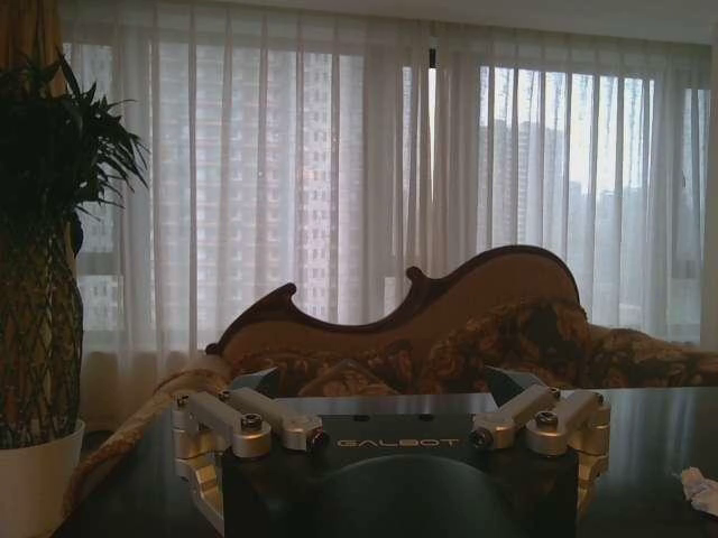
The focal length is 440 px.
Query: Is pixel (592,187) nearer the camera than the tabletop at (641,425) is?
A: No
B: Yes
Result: A
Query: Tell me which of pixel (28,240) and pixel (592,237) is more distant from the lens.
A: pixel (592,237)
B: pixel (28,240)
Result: A
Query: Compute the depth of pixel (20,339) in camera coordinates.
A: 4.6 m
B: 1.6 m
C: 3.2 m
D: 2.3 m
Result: B
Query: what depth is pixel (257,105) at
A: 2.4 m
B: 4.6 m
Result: A
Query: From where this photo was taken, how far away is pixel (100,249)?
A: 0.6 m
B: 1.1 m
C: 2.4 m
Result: C
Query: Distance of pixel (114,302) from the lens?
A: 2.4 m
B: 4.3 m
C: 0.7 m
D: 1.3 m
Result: A
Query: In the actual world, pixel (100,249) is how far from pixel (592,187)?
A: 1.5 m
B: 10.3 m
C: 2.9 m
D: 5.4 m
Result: C
